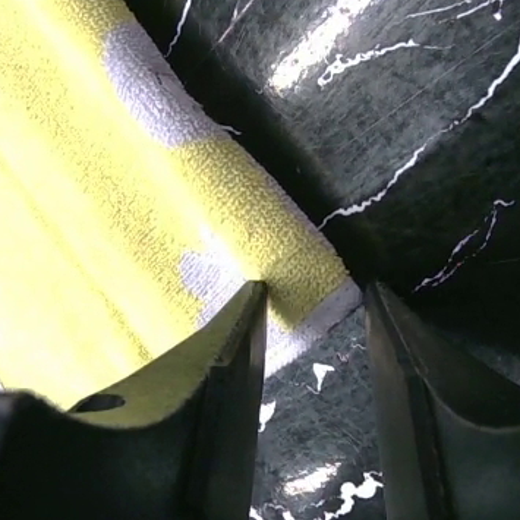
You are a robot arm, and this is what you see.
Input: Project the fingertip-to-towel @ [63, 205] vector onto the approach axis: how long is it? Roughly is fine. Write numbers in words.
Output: Five centimetres
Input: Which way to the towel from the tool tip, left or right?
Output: Left
